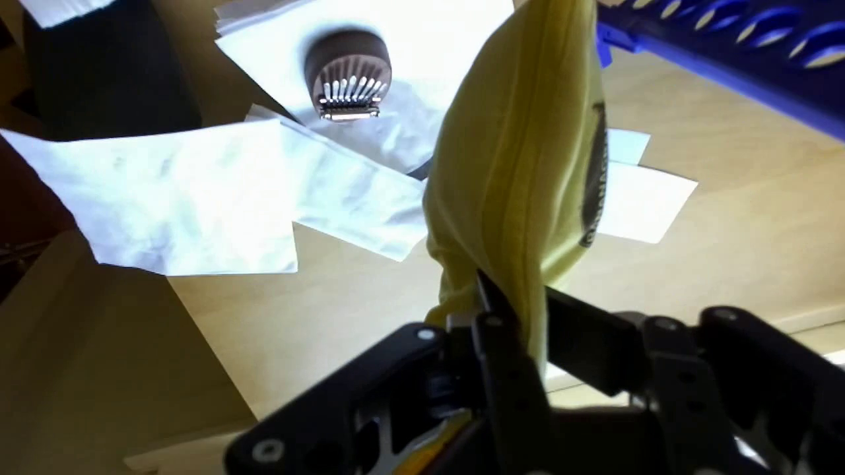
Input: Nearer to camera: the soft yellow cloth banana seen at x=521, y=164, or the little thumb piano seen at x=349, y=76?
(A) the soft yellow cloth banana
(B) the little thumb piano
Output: A
